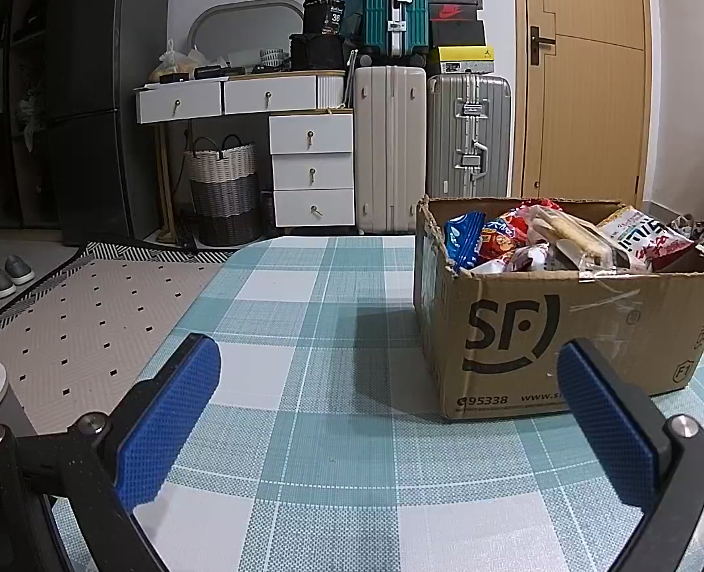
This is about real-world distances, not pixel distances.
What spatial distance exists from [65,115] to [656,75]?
3403mm

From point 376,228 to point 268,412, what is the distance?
152.6 cm

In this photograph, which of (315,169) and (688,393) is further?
(315,169)

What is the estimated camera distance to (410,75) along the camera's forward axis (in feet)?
4.738

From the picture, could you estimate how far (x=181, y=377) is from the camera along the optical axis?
0.090m

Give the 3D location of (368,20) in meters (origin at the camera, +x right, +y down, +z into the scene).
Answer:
(0.048, -1.076, 1.403)

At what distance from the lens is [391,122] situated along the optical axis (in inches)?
60.35

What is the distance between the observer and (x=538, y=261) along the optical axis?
0.237 m

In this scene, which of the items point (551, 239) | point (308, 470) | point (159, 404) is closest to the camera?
point (159, 404)

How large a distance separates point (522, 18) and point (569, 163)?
0.891m

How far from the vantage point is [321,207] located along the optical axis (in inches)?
67.86

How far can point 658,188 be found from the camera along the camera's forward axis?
2012mm

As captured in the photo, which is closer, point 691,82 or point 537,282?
point 537,282

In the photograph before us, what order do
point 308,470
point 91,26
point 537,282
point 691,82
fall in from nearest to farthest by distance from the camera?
1. point 537,282
2. point 308,470
3. point 91,26
4. point 691,82

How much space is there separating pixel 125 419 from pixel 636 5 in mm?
2891

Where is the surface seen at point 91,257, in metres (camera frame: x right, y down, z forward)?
(-1.262, -0.086, 1.678)

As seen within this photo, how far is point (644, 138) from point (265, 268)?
2.590 meters

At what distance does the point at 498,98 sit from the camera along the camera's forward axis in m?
1.448

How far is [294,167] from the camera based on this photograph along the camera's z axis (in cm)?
164.5

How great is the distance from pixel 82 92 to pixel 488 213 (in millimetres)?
1957

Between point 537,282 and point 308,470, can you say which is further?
point 308,470

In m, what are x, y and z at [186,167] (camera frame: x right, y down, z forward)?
(-0.806, -0.540, 1.786)

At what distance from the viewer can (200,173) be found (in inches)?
65.30
